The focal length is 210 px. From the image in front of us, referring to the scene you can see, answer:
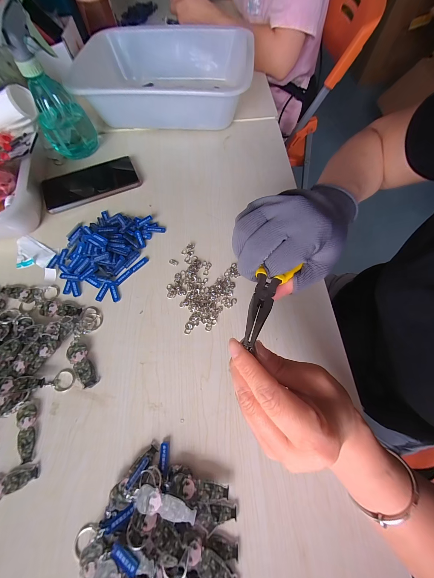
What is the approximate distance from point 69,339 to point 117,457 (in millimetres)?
154

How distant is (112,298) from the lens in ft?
1.01

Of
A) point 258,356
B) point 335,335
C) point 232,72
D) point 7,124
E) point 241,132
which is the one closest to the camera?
point 258,356

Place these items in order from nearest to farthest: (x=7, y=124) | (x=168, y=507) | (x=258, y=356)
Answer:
(x=258, y=356)
(x=168, y=507)
(x=7, y=124)

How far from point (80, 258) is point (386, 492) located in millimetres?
423

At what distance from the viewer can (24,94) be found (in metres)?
0.33

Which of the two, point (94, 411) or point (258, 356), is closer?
point (258, 356)

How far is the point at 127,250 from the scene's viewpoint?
1.077 ft

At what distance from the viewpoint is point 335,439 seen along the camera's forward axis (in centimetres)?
12.2

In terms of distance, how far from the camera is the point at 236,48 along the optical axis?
48.5 cm

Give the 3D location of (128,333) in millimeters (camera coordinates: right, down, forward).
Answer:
(-119, 60, 290)

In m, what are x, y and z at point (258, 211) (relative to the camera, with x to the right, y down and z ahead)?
(0.034, -0.064, 0.178)

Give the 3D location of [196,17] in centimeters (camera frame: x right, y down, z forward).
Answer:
(-5.3, -70.9, 55.8)

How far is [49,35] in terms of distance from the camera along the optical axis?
44.2cm

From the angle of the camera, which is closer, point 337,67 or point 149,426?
point 149,426

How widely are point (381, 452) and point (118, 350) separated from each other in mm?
286

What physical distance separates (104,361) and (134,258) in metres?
0.15

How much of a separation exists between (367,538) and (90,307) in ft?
1.32

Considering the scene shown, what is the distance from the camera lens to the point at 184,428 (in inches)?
9.69

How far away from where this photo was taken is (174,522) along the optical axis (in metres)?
0.20

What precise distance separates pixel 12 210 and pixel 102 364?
26.3cm

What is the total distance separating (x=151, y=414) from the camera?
9.91 inches

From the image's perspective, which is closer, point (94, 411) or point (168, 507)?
point (168, 507)
